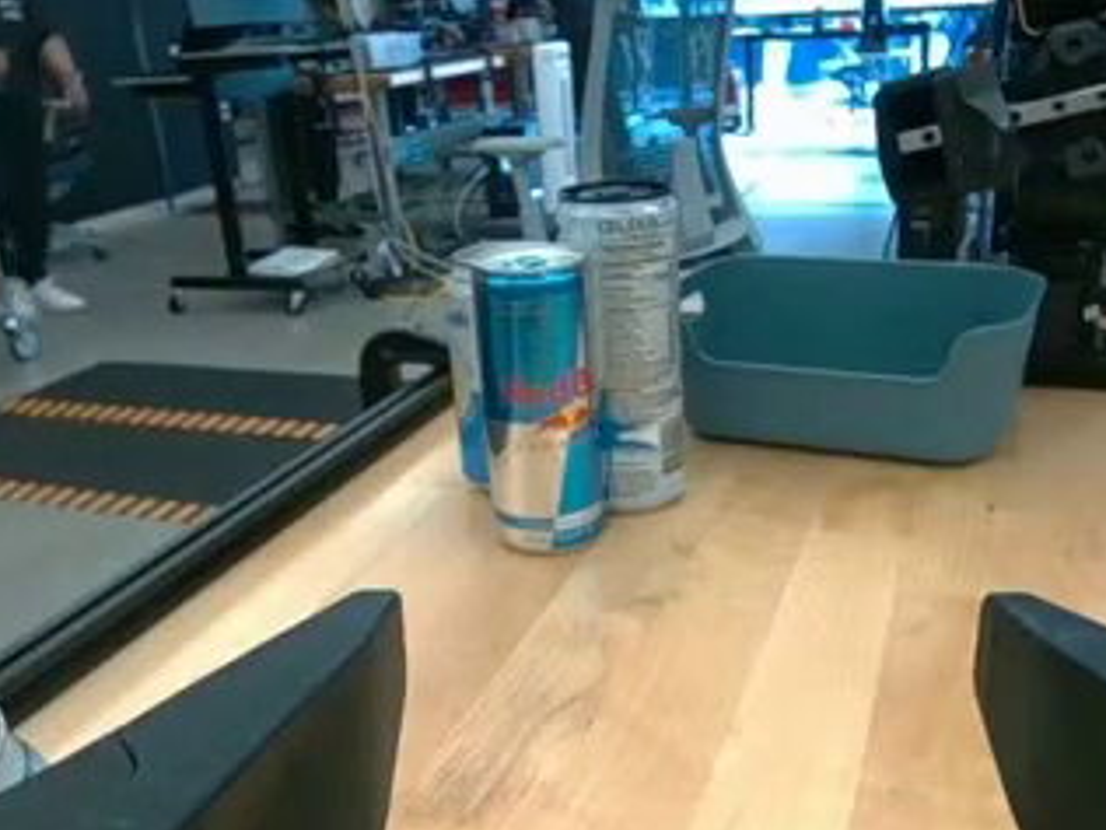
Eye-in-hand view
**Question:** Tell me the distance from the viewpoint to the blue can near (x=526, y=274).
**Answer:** 52.5cm

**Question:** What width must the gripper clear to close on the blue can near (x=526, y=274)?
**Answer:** 5.3cm

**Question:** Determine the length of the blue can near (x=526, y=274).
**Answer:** 15.4cm

